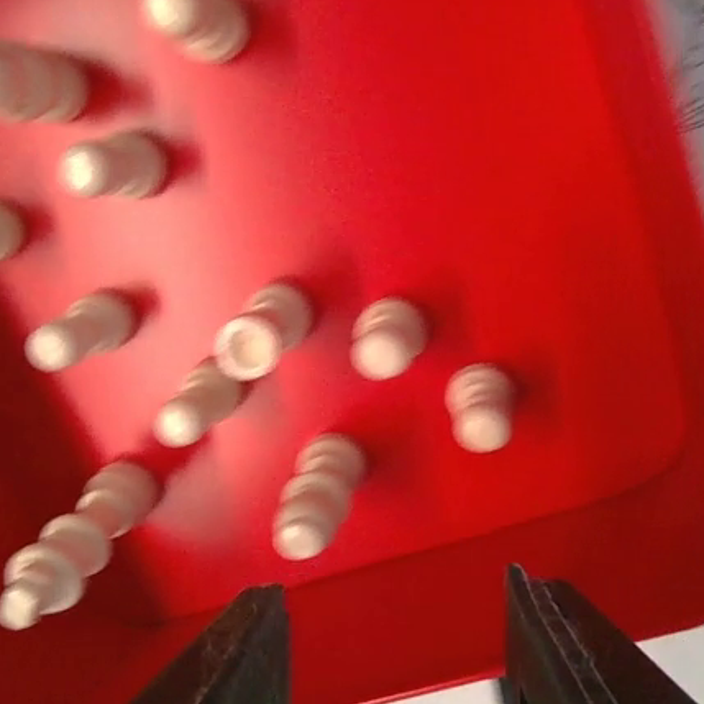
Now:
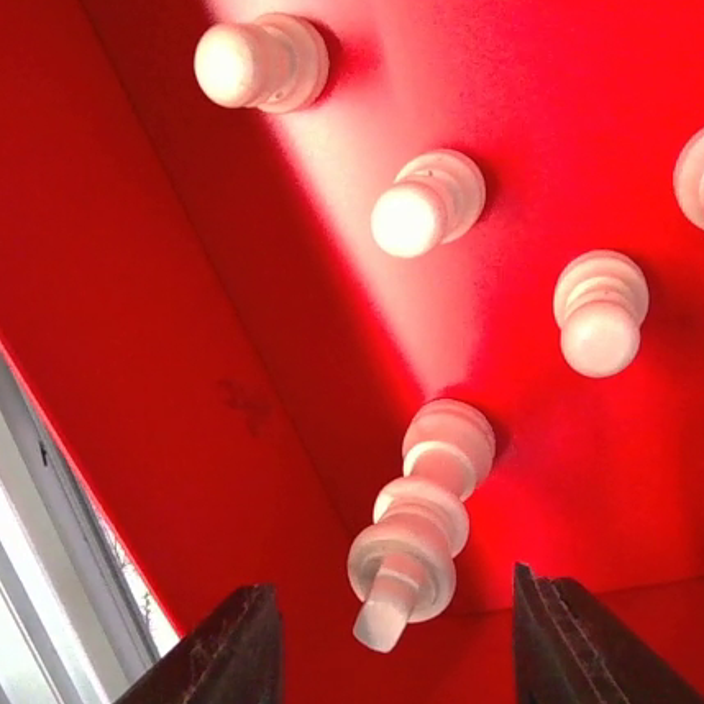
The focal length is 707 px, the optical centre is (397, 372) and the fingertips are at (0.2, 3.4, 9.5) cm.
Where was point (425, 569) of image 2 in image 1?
[56, 572]
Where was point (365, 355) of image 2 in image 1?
[61, 430]
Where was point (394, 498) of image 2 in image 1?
[55, 527]
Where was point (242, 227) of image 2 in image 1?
out of view
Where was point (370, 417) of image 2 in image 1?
[64, 474]
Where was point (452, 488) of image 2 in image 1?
[104, 520]
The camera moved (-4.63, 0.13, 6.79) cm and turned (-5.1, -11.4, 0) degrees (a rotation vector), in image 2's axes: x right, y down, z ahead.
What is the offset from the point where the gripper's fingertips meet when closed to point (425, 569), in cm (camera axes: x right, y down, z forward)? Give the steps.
Match in image 1: (56, 572)
Lens distortion: small
Corrected for the turn = (56, 572) rotated by (5.1, 11.4, 0) degrees = (221, 494)
Disparity in x = 221 - 425 = -204 px
Pixels from centre = 221 - 397 = -176 px
Depth = (focal length · move right - pixels from centre · move ahead) / disparity = (707 · (-4.63) - (-176) · 6.79) / (-204) = (-3273.41 - (-1195.04)) / (-204) = -2078.37 / (-204) = 10.2 cm
Right of the camera = (x - centre x) · depth / focal length = (425 - 397) · 10.2 / 707 = 0.4 cm
Down from the camera = (y - centre y) · depth / focal length = (569 - 372) · 10.2 / 707 = 2.8 cm
Offset = (right, down, depth) - fingertips = (0.4, 2.8, 10.2) - (0.2, 3.4, 9.5) = (0.2, -0.6, 0.7) cm
Is that point where the fingertips would close? maybe
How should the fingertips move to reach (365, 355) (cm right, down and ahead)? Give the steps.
Match in image 1: (61, 430)
Lens distortion: small
Corrected for the turn = (61, 430) rotated by (5.1, 11.4, 0) degrees = (221, 365)
Disparity in x = 221 - 365 = -144 px
Pixels from centre = 221 - 397 = -176 px
Depth = (focal length · move right - pixels from centre · move ahead) / disparity = (707 · (-4.63) - (-176) · 6.79) / (-144) = (-3273.41 - (-1195.04)) / (-144) = -2078.37 / (-144) = 14.4 cm
Right of the camera = (x - centre x) · depth / focal length = (365 - 397) · 14.4 / 707 = -0.7 cm
Down from the camera = (y - centre y) · depth / focal length = (355 - 372) · 14.4 / 707 = -0.3 cm
Offset = (right, down, depth) - fingertips = (-0.7, -0.3, 14.4) - (0.2, 3.4, 9.5) = (-0.9, -3.7, 4.9) cm
Is that point where the fingertips would close? no
